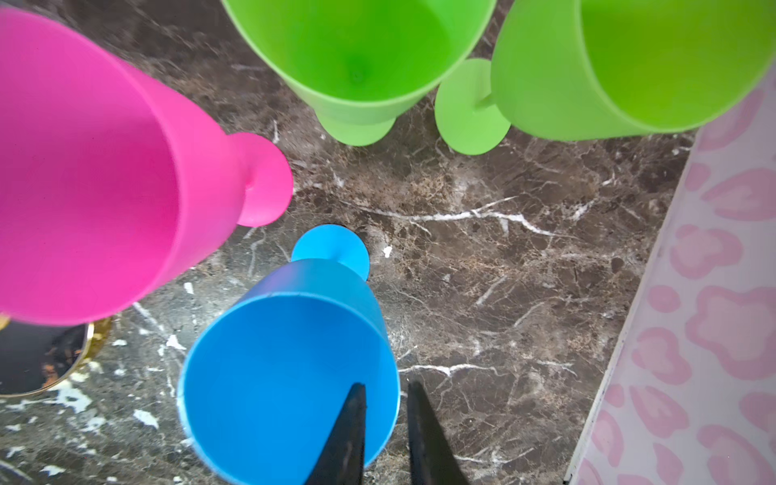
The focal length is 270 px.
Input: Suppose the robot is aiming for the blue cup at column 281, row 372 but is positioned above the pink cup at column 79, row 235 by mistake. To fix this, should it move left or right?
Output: right
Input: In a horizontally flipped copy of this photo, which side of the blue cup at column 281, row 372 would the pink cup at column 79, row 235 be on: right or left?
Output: right
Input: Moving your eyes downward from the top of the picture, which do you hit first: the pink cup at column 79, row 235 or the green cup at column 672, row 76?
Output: the green cup
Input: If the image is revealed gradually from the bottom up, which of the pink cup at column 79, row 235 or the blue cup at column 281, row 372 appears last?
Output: the pink cup
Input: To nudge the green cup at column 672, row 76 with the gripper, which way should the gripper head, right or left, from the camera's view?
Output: right
